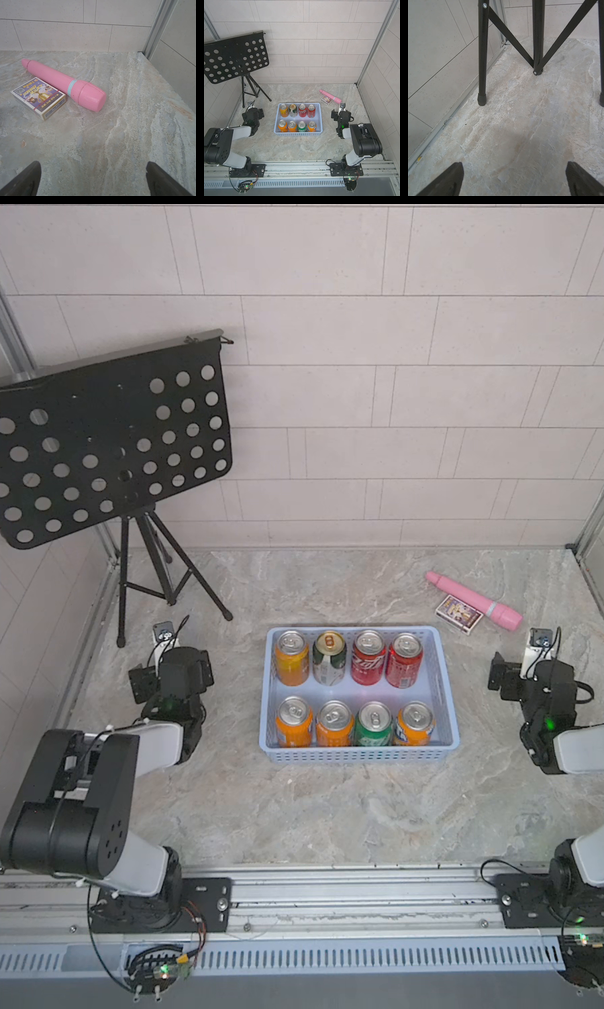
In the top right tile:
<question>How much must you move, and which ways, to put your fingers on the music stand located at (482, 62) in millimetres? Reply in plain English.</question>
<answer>About 53 millimeters to the left, 53 millimeters up and 131 millimeters forward.</answer>
